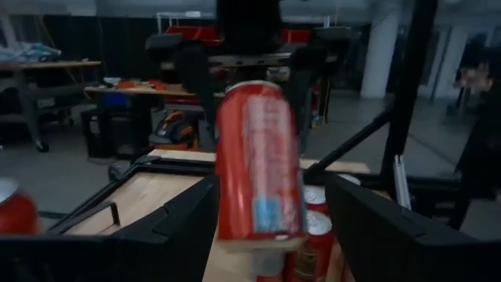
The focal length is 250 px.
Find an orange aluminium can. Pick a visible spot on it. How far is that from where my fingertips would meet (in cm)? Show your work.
Where the fingertips would meet: pixel (275, 187), depth: about 11.0 cm
Orange aluminium can: pixel (261, 215), depth: about 16.4 cm
Ahead = object depth - fingertip depth = 16.4 - 11.0 = 5.4 cm
Right of the fingertips: about -0.4 cm
Down from the fingertips: about 2.7 cm
Straight-line distance = sqrt(ahead^2 + right^2 + down^2) = sqrt(5.4^2 + (-0.4)^2 + 2.7^2) = 6.1 cm
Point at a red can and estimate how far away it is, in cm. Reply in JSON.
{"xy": [18, 207], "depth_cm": 15.3}
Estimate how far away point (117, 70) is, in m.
4.312
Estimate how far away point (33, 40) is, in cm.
428.2
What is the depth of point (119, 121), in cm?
272.2
